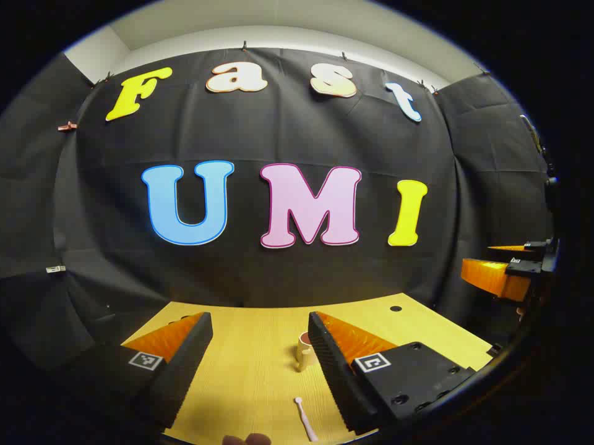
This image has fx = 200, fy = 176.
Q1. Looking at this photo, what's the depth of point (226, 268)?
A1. 652mm

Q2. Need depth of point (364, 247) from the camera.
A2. 741mm

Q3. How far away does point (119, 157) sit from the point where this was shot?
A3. 474mm

